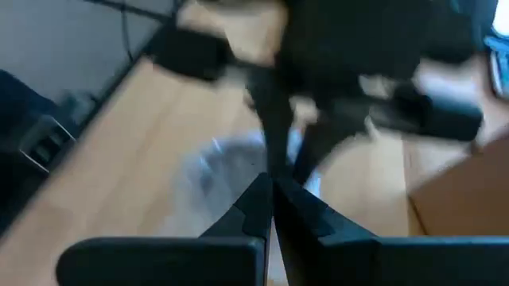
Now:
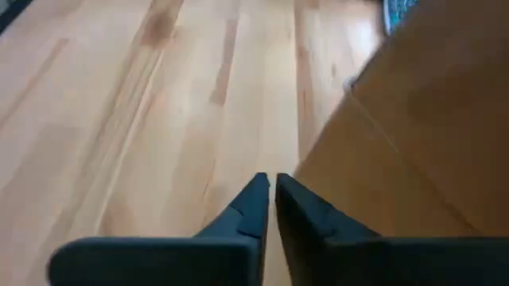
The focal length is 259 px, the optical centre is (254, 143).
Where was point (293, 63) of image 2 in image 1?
hidden
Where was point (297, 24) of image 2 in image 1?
hidden
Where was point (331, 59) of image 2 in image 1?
hidden
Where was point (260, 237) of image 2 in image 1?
on the gripper
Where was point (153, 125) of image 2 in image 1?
hidden
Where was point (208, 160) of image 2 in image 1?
hidden
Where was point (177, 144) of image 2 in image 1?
hidden
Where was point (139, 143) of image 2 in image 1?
hidden
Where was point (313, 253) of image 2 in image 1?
on the gripper
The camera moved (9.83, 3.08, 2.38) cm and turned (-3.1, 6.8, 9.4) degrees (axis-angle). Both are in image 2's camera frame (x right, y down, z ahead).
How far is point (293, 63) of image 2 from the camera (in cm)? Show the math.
Same point in image 1: hidden, so can't triangulate
Depth: about 33.9 cm
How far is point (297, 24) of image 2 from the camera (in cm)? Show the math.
Same point in image 1: hidden, so can't triangulate
Depth: about 37.8 cm
